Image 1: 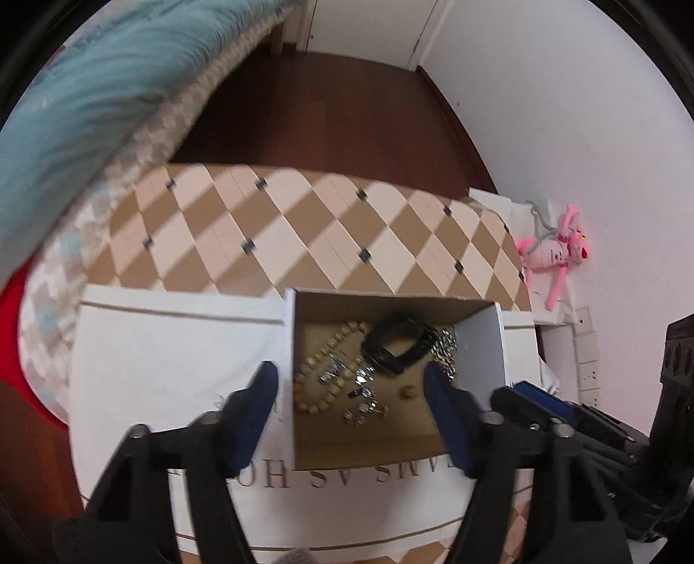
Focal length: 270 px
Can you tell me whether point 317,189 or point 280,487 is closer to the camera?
Looks like point 280,487.
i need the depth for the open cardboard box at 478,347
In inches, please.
Its depth is about 9.0 inches.
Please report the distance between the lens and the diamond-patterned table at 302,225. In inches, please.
Looks like 10.8 inches.
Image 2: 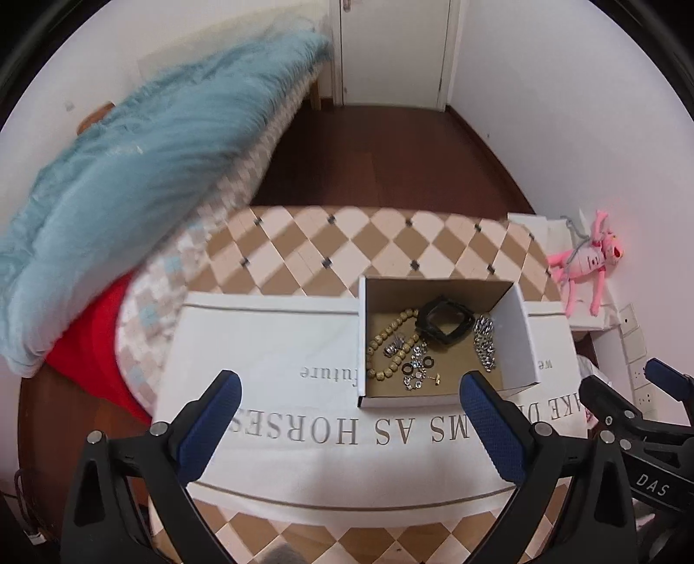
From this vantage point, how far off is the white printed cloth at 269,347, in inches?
Maybe 11.8 inches.
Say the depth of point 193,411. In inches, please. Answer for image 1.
Somewhere near 7.4 inches.
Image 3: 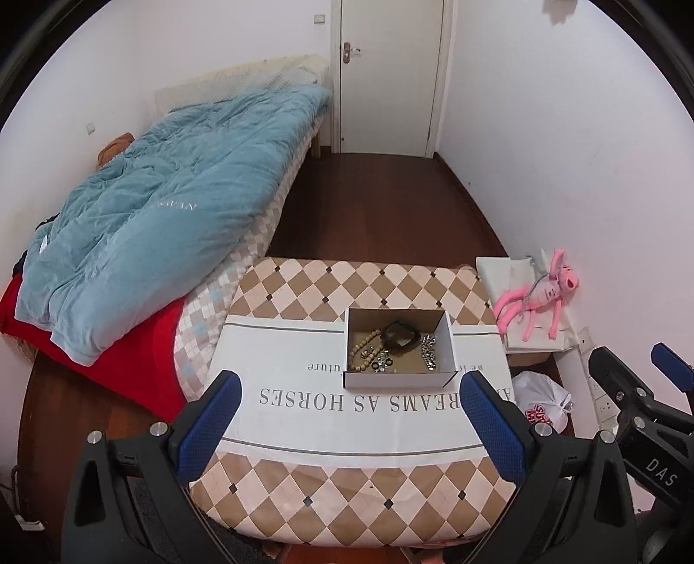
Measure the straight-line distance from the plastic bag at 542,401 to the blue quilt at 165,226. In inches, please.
Looks like 45.3 inches.
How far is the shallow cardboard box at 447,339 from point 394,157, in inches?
Just about 84.8 inches.
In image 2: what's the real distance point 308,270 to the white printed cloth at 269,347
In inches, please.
4.6 inches or so.
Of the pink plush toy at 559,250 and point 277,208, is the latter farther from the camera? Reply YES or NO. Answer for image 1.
NO.
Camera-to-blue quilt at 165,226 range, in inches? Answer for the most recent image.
Depth: 17.4 inches.
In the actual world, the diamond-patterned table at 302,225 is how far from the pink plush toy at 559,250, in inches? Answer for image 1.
I'd say 29.8 inches.
